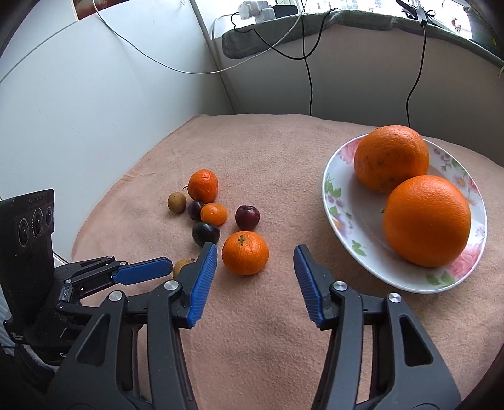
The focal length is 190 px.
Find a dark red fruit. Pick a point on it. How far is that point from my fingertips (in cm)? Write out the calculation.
Where the fingertips would meet: pixel (254, 252), depth ~ 12.9 cm
Dark red fruit: pixel (247, 217), depth ~ 17.9 cm
Forward = object depth - fingertip depth = 17.9 - 12.9 = 5.0 cm
Right of the fingertips ~ -0.6 cm
Down from the fingertips ~ -2.0 cm
Total distance = sqrt(forward**2 + right**2 + down**2) = sqrt(5.0**2 + (-0.6)**2 + (-2.0)**2) = 5.4 cm
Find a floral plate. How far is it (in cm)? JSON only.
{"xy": [352, 208], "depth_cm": 15.0}
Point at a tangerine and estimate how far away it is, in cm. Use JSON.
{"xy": [392, 154], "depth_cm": 11.5}
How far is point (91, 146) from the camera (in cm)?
26.7
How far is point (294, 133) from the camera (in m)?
0.273
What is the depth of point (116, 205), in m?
0.295
